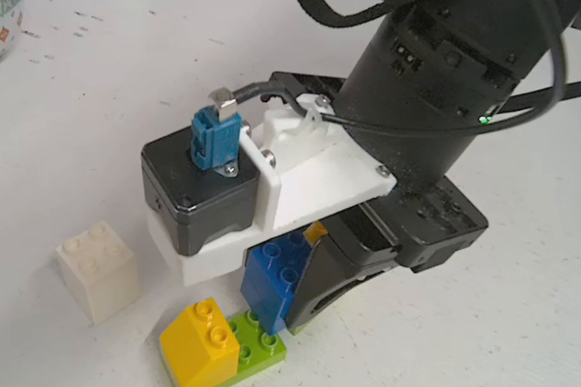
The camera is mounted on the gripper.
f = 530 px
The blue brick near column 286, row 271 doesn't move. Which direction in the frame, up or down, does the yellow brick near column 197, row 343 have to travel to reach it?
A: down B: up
B
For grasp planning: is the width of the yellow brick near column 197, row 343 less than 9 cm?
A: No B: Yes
B
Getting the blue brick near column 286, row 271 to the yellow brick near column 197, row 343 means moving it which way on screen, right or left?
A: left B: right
A
